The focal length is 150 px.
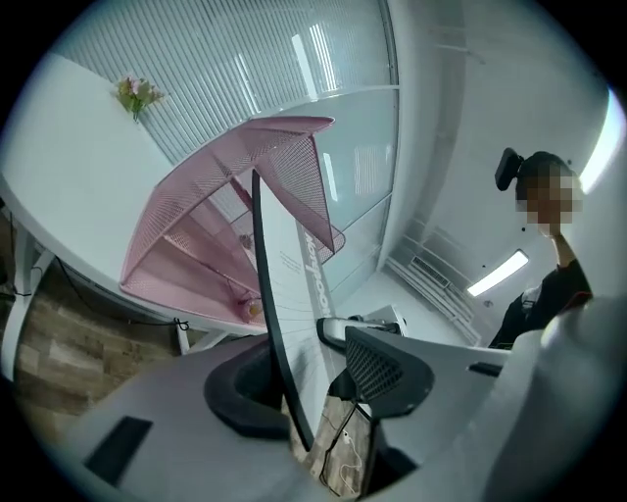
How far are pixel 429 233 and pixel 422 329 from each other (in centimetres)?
182.6

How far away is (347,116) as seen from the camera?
2.291 feet

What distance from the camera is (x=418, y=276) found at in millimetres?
2475

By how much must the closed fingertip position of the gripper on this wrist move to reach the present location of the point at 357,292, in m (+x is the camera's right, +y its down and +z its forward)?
(0.842, 0.758, 2.819)

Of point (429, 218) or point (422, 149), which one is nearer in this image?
point (422, 149)

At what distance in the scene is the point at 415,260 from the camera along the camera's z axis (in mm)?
2512

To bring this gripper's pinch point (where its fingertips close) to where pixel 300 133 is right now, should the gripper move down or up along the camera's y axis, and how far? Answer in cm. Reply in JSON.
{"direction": "up", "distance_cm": 16.9}

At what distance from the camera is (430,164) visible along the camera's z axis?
5.349ft

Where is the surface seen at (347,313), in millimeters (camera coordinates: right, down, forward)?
(620, 1180, 2758)

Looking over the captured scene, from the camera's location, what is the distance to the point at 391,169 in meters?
1.27

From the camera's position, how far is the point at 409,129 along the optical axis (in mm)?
1009

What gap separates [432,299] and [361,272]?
1.52 meters

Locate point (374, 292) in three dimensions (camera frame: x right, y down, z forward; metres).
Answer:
(1.206, 0.808, 2.861)

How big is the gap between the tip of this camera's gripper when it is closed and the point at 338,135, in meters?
1.02

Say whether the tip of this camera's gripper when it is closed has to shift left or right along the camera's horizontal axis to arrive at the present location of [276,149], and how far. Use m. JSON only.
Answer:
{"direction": "left", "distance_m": 0.043}

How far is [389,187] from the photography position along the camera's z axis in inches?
56.97

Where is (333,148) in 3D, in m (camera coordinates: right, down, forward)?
(0.111, -0.652, 0.807)

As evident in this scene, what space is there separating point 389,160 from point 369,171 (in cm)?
29.7

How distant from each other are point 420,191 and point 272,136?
2688 mm

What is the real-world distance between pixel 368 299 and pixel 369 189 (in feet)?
7.36

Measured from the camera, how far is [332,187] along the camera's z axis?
1.01 metres

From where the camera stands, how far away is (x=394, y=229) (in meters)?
2.18

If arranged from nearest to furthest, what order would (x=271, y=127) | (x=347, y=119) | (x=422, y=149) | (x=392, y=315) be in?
(x=271, y=127)
(x=392, y=315)
(x=347, y=119)
(x=422, y=149)

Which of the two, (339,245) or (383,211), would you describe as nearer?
(339,245)

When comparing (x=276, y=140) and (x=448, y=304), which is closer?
(x=276, y=140)

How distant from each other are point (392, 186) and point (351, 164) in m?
0.79

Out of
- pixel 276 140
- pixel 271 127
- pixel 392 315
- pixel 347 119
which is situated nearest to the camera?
pixel 276 140
